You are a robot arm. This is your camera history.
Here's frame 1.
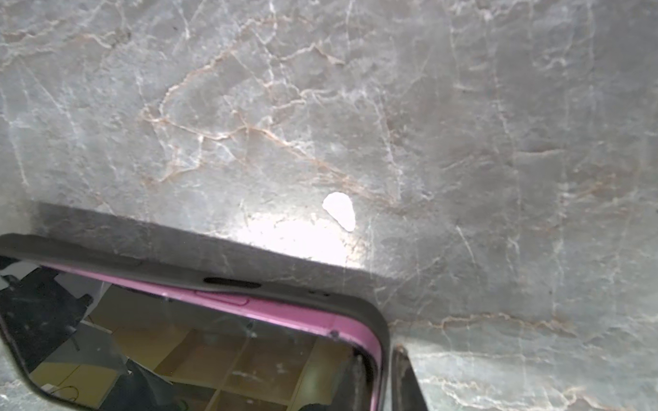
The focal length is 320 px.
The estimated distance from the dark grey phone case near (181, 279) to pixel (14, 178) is 0.078 metres.
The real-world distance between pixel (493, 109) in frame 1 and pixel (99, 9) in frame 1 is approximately 0.119 metres.
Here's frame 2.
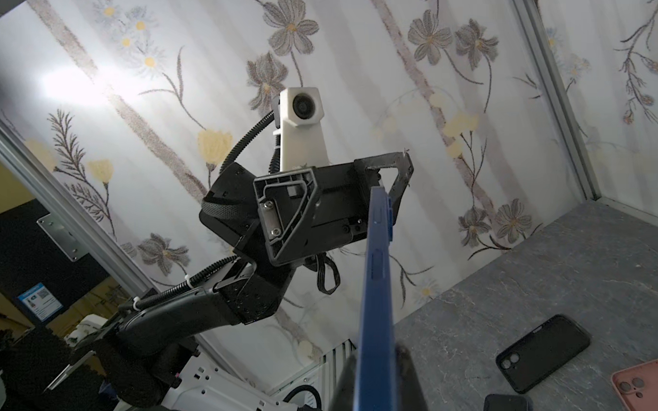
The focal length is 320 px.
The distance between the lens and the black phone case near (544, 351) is 0.528 metres.
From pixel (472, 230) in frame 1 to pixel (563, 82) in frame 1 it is 0.043 metres.
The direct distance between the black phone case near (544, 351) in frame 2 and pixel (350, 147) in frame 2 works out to 0.530 metres.
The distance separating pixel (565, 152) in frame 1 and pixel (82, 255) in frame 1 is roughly 0.158 metres.
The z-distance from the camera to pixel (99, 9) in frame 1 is 0.107 metres.
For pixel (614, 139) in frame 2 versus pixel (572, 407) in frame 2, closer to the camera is pixel (572, 407) in frame 2.
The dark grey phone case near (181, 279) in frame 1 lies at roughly 0.117 metres from the camera.
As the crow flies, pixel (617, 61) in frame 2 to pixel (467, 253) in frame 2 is 0.504 metres.
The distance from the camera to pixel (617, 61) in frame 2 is 0.508 metres.
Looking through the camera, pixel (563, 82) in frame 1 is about 0.072 metres away.
